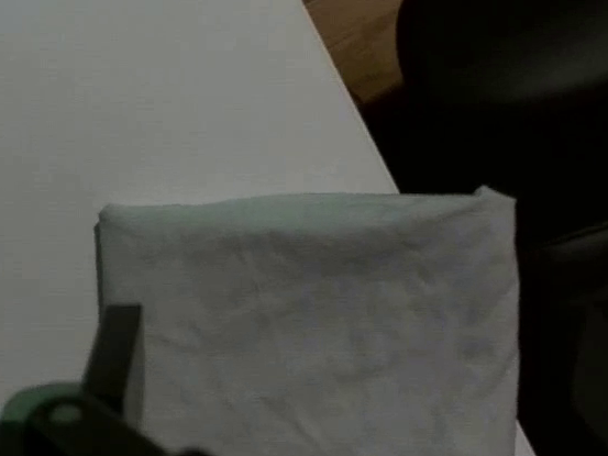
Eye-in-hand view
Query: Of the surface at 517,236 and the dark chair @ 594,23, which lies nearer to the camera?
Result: dark chair @ 594,23
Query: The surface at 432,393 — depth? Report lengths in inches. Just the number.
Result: 14.0
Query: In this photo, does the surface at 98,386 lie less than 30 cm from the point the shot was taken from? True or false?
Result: True
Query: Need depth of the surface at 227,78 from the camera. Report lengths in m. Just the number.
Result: 0.352
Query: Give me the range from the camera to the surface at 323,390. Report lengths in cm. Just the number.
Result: 35.5
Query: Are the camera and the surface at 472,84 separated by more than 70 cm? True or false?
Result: False
